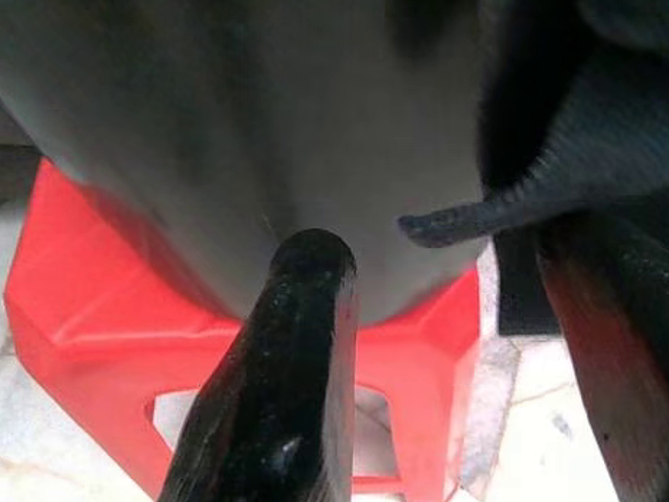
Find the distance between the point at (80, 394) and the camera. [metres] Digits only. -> 0.341
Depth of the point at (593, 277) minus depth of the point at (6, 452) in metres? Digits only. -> -0.642
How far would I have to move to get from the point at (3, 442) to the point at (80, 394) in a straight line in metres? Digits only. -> 0.475
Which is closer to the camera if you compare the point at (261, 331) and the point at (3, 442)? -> point at (261, 331)
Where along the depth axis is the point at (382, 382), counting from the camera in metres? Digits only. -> 0.335
